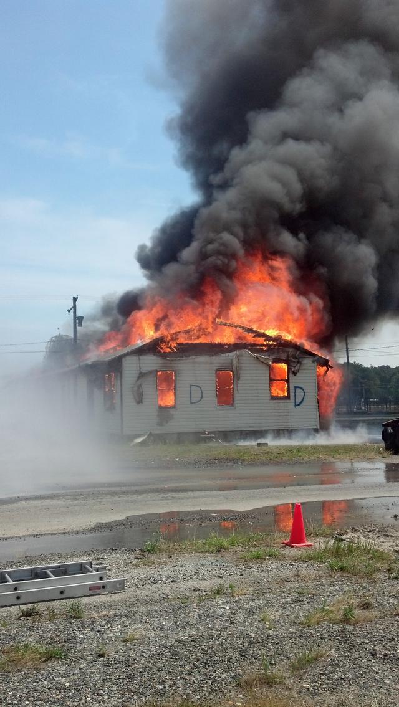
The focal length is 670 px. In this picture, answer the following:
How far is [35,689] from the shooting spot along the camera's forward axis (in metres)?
3.67

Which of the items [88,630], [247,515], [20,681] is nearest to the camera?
[20,681]

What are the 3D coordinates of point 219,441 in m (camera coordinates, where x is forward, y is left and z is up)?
(24.84, -0.73, -3.28)

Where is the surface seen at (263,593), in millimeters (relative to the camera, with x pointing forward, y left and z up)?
(5383, -517, -1942)

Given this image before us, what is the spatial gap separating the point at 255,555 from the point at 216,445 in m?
16.4

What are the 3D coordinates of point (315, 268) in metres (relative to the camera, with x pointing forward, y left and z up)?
(31.00, -5.42, 3.95)

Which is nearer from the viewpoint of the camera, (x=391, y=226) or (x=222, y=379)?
(x=222, y=379)

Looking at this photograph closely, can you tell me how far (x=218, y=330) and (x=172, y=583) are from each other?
2046cm

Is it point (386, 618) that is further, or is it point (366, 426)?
point (366, 426)

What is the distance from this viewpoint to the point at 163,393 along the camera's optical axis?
24.9 m

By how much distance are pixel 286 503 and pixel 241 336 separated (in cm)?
1578

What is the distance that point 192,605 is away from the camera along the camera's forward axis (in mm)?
5035

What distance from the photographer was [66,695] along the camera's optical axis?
361 cm

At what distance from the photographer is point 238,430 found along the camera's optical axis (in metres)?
25.6

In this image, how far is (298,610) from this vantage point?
4.95 meters

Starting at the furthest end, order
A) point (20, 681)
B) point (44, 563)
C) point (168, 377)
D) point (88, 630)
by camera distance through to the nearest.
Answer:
1. point (168, 377)
2. point (44, 563)
3. point (88, 630)
4. point (20, 681)

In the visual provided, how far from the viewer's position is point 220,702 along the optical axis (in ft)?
11.8

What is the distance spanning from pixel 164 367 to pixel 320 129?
16.2 metres

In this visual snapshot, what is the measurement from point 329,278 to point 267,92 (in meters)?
12.2

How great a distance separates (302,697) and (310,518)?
18.1 ft

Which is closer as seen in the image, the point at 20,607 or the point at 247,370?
the point at 20,607

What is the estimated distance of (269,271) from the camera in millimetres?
29812

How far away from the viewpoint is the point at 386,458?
18094 mm
